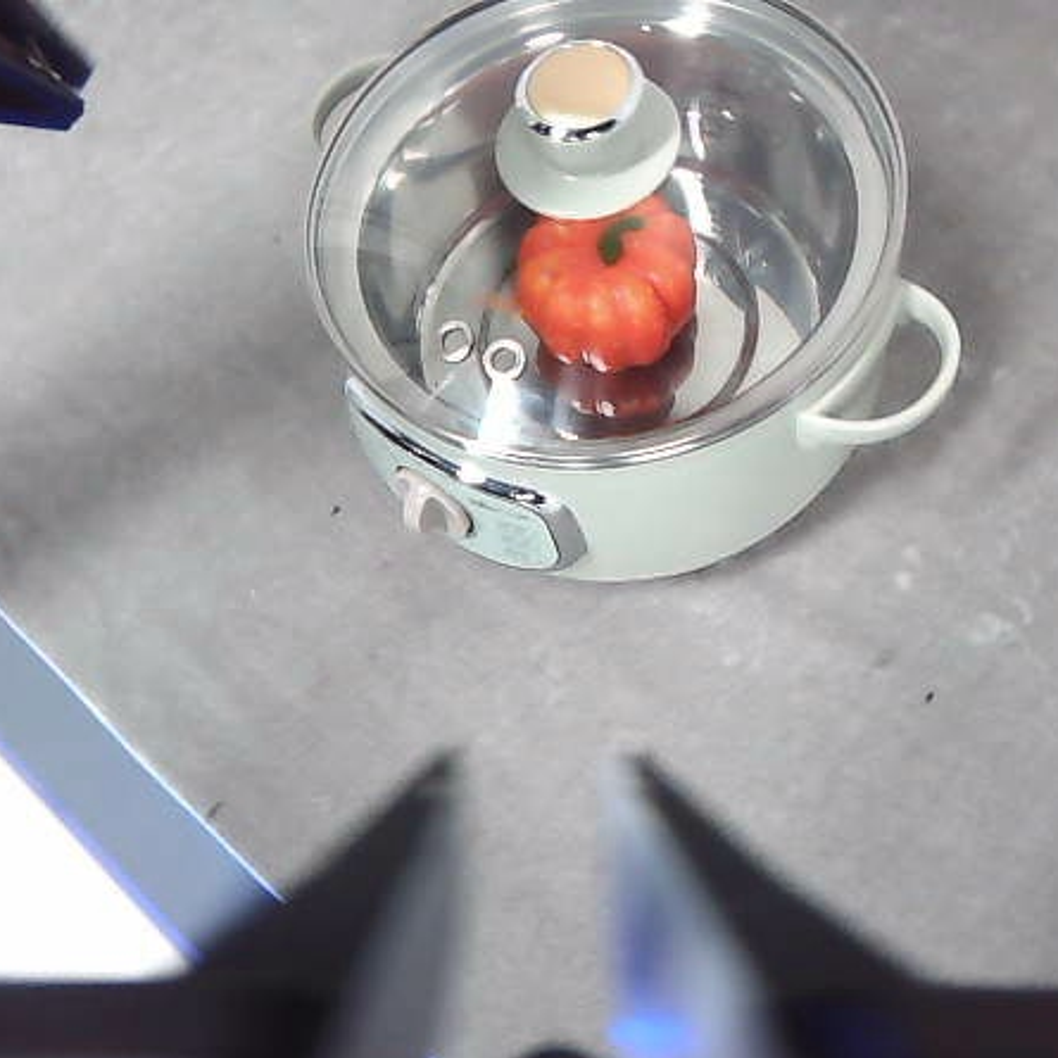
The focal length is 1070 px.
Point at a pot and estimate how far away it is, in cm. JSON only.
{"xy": [712, 514], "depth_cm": 43.7}
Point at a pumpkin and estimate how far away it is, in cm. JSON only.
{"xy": [605, 286], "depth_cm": 45.6}
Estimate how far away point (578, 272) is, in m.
0.458
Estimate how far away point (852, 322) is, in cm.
40.0
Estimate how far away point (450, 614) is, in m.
0.523
